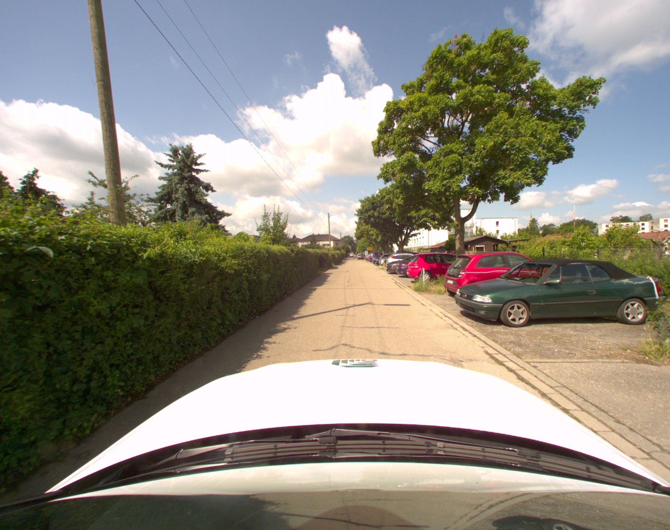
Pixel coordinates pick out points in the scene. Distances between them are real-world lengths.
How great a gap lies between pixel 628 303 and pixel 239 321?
8396mm

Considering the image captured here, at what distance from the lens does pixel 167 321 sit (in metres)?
3.91

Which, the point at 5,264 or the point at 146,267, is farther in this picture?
the point at 146,267

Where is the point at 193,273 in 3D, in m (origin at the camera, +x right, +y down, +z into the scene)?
(-2.20, 0.12, 4.54)

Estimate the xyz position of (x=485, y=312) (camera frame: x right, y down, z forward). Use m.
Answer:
(3.14, 0.98, 5.67)

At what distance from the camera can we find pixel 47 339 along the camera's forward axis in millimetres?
2537

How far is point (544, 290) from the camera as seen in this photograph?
18.1 ft

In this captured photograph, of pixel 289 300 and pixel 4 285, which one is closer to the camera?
pixel 4 285

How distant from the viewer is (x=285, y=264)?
10.8 metres

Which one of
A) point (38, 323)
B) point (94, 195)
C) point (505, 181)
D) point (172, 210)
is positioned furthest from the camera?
point (172, 210)

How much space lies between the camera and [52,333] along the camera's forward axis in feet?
8.15

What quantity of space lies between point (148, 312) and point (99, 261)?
1310 millimetres

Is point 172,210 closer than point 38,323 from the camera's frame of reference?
No

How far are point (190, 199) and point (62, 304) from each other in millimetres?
30914

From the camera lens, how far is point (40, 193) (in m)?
25.8

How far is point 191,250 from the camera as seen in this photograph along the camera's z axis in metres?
4.63

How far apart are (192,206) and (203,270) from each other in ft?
88.8

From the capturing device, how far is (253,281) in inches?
285

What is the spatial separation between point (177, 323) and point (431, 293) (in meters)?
8.46

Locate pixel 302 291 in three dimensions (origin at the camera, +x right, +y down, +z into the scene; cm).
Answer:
(-129, 105, 1156)

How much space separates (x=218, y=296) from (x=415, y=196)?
28.4 ft

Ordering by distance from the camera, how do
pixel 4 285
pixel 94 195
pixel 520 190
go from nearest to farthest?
pixel 4 285 → pixel 520 190 → pixel 94 195

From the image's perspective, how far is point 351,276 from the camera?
17981 millimetres
